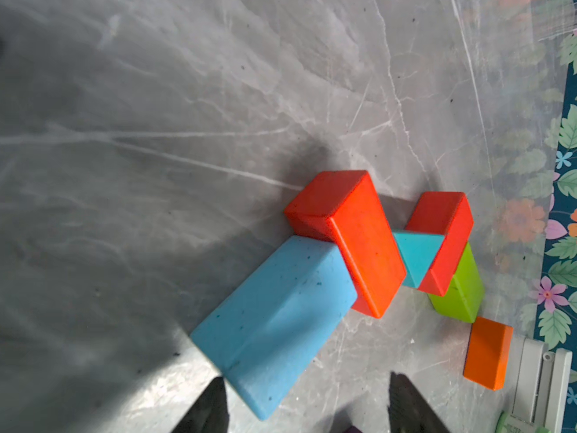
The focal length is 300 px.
Query: what's the real distance the spot at (489, 261) to the spot at (478, 207)
Result: 7.1 centimetres
Query: Which is closer to where the photo was taken from, the spot at (526, 303) or the spot at (173, 422)?
Result: the spot at (173, 422)
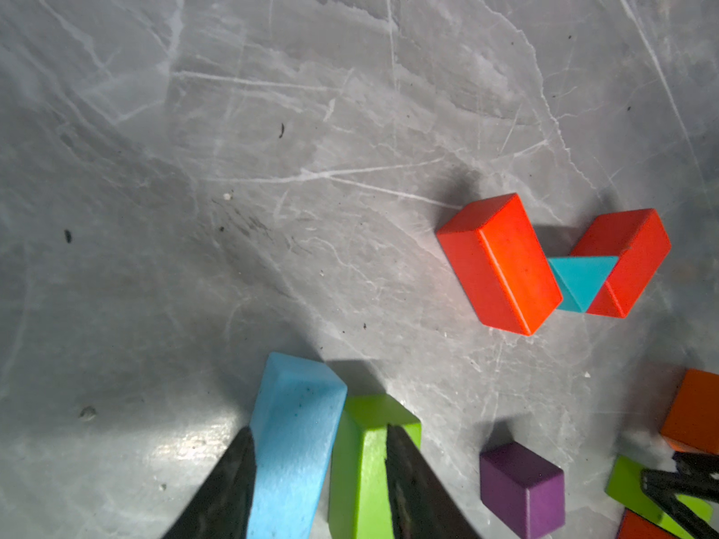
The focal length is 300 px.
Query: what's the real distance the spot at (120, 326) to the spot at (335, 245)
Result: 9.3 centimetres
Query: Which is closer to where the photo was taken from, the spot at (144, 246) or the spot at (335, 245)?
Result: the spot at (144, 246)
